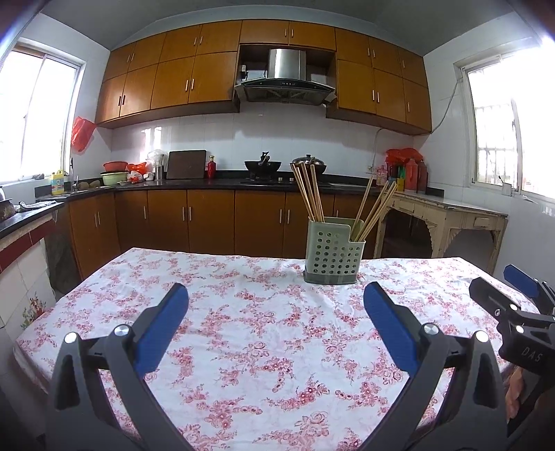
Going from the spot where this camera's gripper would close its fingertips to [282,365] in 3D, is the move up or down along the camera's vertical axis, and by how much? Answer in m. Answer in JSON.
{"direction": "down", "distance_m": 0.148}

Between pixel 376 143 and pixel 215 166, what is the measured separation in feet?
5.61

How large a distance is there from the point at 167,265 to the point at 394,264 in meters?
0.64

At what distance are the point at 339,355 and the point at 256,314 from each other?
0.520 feet

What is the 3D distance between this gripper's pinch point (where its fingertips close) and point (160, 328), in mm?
76

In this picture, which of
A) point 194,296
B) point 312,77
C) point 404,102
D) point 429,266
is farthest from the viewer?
point 312,77

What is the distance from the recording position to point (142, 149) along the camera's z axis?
191.2 cm

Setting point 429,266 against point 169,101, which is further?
point 169,101

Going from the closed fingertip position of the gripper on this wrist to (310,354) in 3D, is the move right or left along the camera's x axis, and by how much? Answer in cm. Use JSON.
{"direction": "right", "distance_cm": 4.8}

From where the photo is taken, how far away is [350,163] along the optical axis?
204.9 cm

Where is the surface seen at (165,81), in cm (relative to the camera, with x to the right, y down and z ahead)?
(-103.4, -134.5, 142.5)

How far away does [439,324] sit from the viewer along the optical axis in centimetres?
28.6

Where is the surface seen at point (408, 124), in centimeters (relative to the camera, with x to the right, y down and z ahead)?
(128.8, -100.2, 161.7)

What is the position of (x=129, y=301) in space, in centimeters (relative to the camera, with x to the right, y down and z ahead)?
(-28.2, 14.4, 31.5)

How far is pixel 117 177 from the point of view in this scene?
1688mm

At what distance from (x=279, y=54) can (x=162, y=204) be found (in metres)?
1.66

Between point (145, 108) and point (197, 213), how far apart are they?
1184 mm

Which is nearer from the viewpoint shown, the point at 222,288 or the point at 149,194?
the point at 222,288

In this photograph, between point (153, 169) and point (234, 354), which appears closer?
point (234, 354)

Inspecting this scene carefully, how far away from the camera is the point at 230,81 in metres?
1.48

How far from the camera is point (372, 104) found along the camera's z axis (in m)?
1.56

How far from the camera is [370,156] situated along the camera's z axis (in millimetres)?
2036

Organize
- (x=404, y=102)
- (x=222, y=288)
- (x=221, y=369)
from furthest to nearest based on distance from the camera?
(x=404, y=102)
(x=222, y=288)
(x=221, y=369)

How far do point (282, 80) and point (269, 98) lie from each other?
35.8 centimetres

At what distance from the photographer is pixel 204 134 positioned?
75.76 inches

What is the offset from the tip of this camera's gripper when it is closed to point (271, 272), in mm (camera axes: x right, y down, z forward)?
(-14, 75, 376)

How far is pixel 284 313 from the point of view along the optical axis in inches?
13.94
